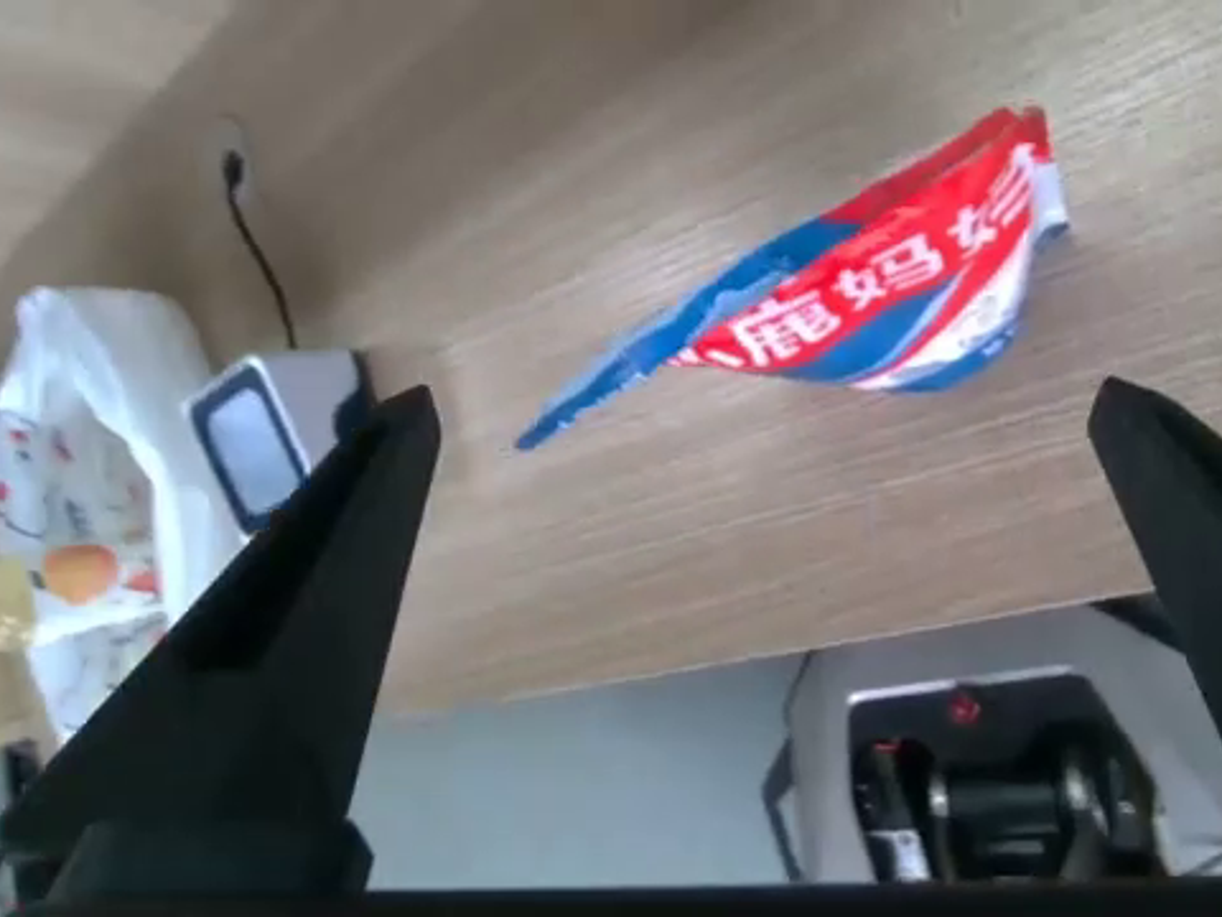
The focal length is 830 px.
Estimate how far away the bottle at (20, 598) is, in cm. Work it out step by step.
Actual span ≈ 5.5 cm
Endpoints: (16, 560), (26, 646)
Span in the image = sqrt((26 - 16)^2 + (646 - 560)^2) = 87 px
Depth = focal length * actual span / span in the image = 830 * 5.5 / 87 = 52.5 cm
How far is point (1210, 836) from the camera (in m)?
0.817
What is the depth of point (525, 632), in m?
0.463
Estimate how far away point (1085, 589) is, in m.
0.319
